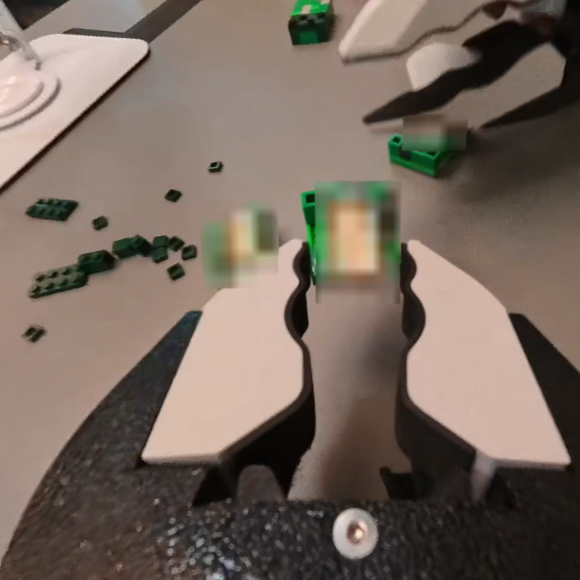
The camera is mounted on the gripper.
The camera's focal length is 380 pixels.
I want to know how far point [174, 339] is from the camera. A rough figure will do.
About 4 inches.
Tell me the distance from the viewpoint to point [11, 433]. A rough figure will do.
Looks like 8 inches.
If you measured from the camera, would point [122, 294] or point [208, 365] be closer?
Point [208, 365] is closest.
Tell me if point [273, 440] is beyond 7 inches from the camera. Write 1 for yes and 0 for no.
0
